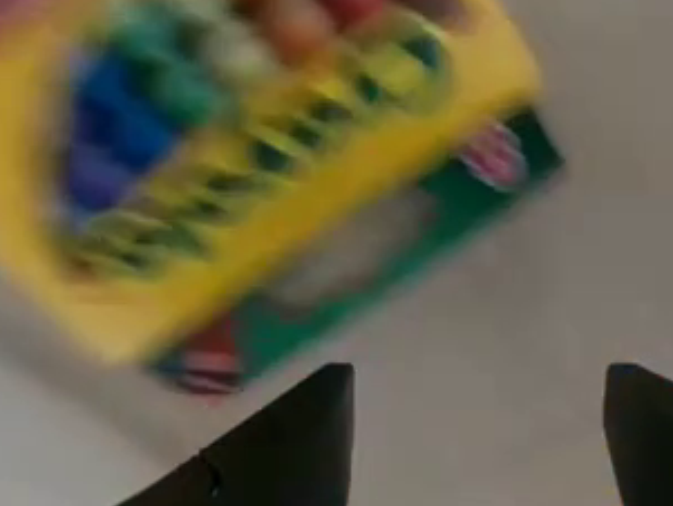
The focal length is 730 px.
Determine the distance from the surface at <537, 61> to the surface at <385, 267>. No need to be exact. 4 cm
Please estimate how far the surface at <242, 493> lies from the surface at <325, 451>. No need to be exact. 2 cm
Give me the range from the camera to the surface at <537, 61>. No need to be exact. 10 cm
Say the depth of the surface at <517, 198>. No need to be exact. 11 cm
Tell me the distance from the viewpoint to the surface at <325, 451>. No need to be exact. 9 cm
How much distance separates the camera from the surface at <14, 495>? No need to be exact. 13 cm
Check whether the surface at <12, 341> lies at a greater depth than the surface at <242, 493>. (yes/no) Yes
In this photo, does the surface at <385, 267> lie less than 19 cm from the point the shot was taken from? (yes/no) Yes
